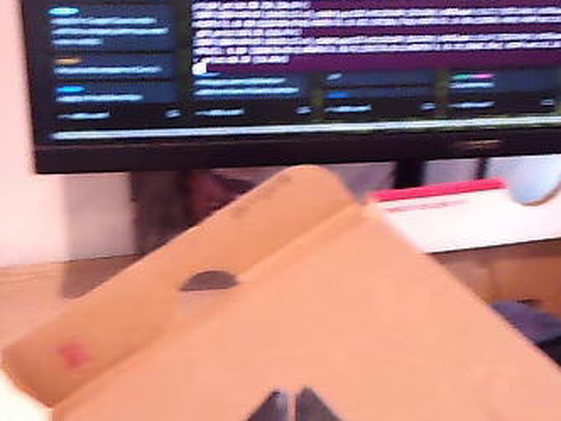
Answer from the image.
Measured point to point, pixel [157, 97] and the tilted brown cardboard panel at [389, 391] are 0.244 meters apart.
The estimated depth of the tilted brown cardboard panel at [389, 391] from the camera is 0.285 meters.
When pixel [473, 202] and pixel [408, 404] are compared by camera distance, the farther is pixel [473, 202].
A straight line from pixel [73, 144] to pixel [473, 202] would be 0.235 meters long.
